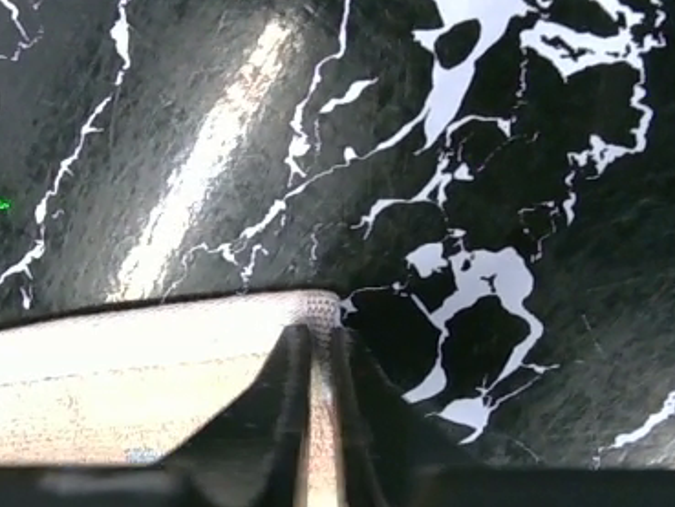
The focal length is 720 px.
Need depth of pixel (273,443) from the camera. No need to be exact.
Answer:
0.09 m
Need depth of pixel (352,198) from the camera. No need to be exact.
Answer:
0.14 m
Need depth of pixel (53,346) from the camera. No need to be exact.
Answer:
0.17 m
